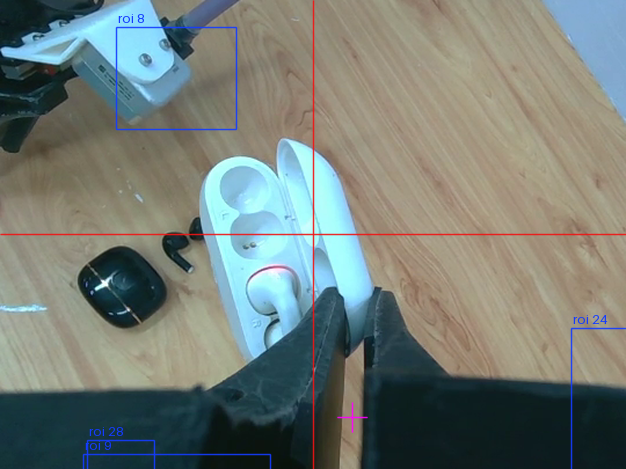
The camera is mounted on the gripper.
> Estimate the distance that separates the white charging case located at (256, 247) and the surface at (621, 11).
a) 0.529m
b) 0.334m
a
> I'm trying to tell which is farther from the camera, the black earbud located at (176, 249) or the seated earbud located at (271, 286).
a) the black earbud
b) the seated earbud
a
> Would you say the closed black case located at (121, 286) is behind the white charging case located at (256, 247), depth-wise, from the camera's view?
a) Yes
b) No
a
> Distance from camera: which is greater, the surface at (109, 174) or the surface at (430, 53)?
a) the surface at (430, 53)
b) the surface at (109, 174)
a
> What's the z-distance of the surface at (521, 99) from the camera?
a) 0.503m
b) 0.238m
a
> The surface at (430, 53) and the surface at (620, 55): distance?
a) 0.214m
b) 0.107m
a
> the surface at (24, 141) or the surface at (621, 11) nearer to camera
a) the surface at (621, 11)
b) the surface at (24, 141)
b
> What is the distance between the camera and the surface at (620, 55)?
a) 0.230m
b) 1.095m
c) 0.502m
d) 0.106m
c
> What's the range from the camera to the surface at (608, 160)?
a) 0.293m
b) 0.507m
b
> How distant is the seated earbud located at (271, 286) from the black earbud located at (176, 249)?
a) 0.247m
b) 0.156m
a
